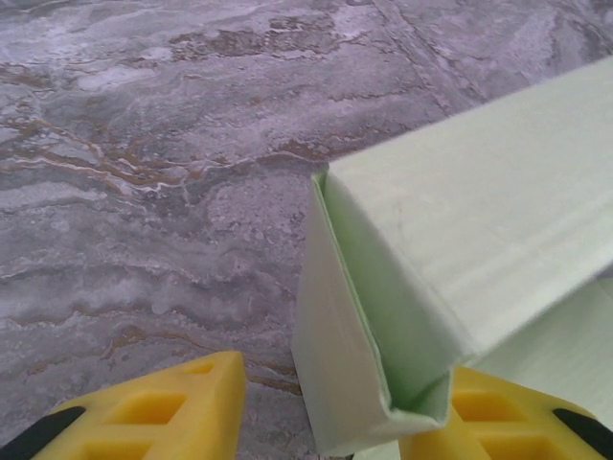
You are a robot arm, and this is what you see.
The distance from the camera to the surface at (556, 35) minus the distance to the surface at (218, 138) comes out to 13.8 centimetres.
The distance from the camera to the surface at (165, 172) minus the distance to the surface at (125, 409) comes out to 11.1 centimetres.
The distance from the camera to the surface at (308, 15) minus the distance to the surface at (347, 297) comes out to 20.8 centimetres.
